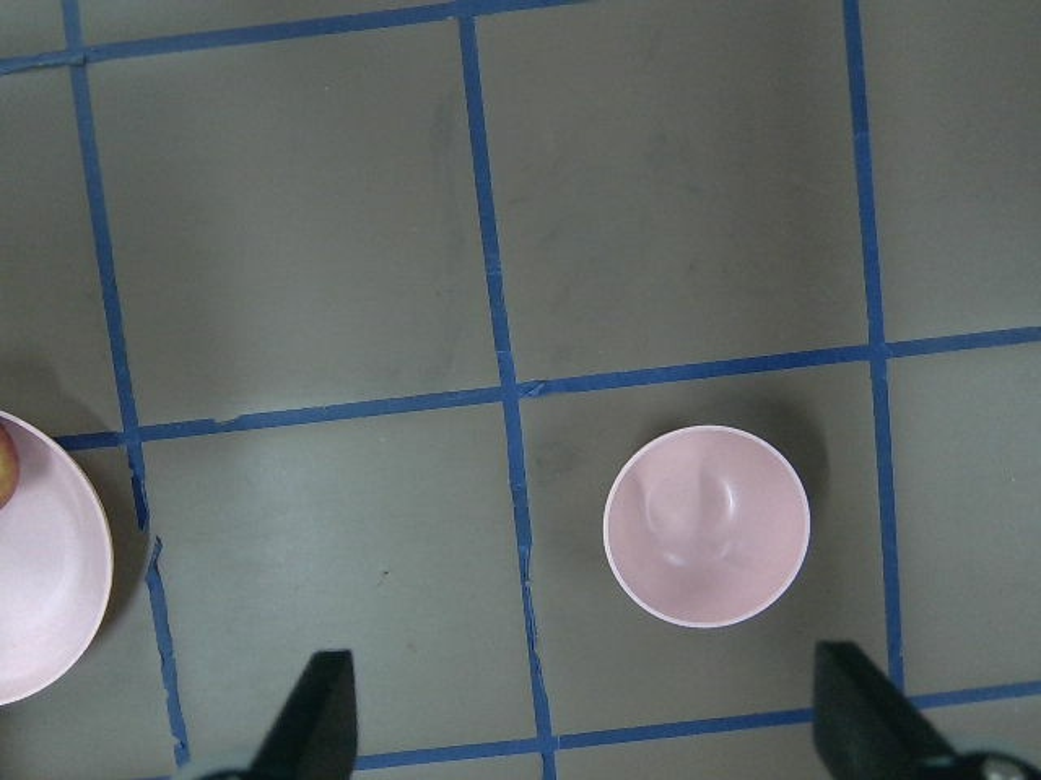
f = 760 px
the bowl at x=706, y=512 breadth:
12.1 centimeters
camera-to-apple distance:
45.8 centimeters
camera depth of the bowl at x=706, y=512:
48.8 centimeters
